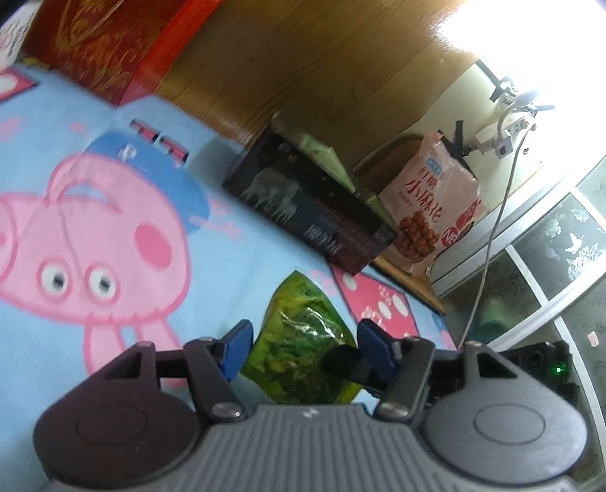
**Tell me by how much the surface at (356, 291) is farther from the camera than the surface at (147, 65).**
By about 136 mm.

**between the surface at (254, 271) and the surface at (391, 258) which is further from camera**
Farther: the surface at (391, 258)

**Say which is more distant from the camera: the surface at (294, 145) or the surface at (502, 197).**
The surface at (502, 197) lies farther out.

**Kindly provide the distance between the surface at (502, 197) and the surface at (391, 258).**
It comes to 415 mm.

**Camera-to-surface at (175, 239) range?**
That's 187 mm.

